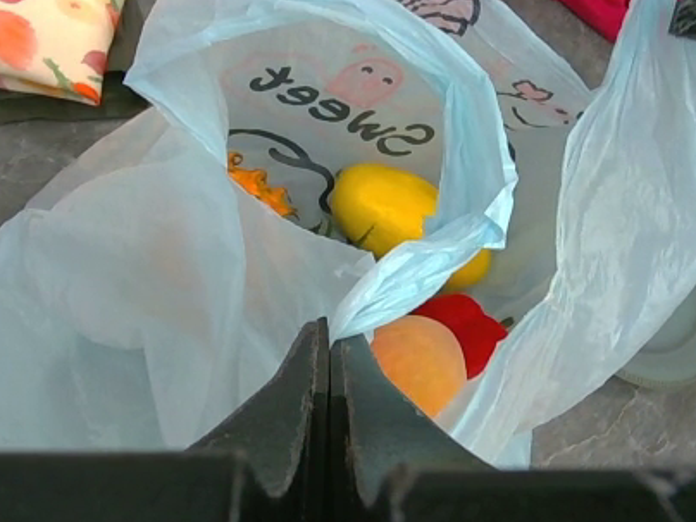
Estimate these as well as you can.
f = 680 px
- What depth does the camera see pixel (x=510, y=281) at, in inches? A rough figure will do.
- approx. 17 inches
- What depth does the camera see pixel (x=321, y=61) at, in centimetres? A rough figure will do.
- approx. 34 centimetres
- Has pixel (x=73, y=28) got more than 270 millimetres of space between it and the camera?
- yes
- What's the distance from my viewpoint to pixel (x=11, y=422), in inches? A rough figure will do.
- approx. 13 inches
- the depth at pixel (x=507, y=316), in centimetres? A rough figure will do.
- approx. 41 centimetres
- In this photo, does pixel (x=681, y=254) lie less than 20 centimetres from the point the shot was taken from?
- no
